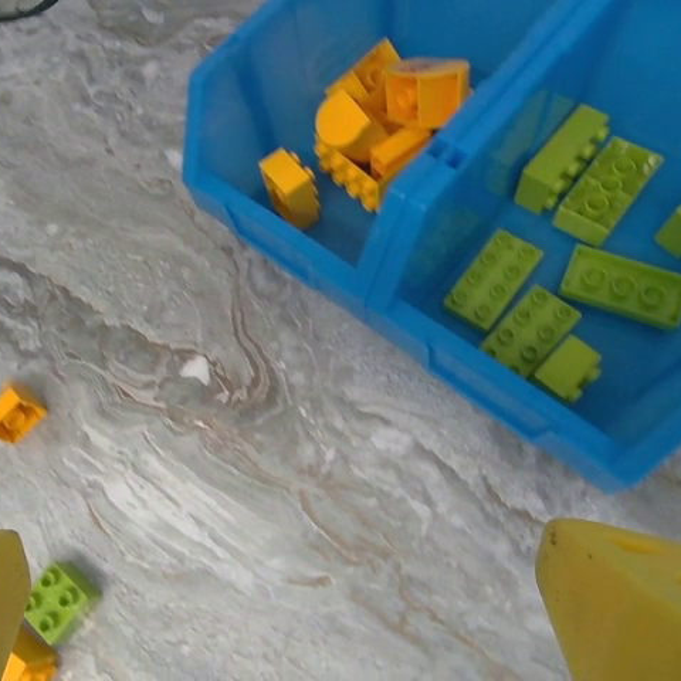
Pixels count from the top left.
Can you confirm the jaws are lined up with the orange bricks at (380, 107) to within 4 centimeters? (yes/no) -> no
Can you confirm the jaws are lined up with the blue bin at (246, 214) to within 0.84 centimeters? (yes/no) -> no
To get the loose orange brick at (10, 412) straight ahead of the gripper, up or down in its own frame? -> To aim directly at the loose orange brick at (10, 412), the end effector must shift, in its own frame, down.
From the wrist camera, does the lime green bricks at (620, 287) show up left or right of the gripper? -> The lime green bricks at (620, 287) is positioned to the gripper's right.
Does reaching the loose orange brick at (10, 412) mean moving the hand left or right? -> To reach the loose orange brick at (10, 412), the hand has to go left.
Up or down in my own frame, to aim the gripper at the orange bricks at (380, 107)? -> In the gripper's own frame, pointing straight at the orange bricks at (380, 107) requires the gripper to move up.
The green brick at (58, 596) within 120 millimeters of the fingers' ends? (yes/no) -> no
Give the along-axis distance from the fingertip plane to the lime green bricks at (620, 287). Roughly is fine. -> The forward offset of the lime green bricks at (620, 287) from the gripper's fingertips along the gripper's axis is 24 centimeters.
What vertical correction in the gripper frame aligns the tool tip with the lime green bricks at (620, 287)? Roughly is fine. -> In the end effector's frame, the vertical correction needed to align with the lime green bricks at (620, 287) is 4 centimeters down.
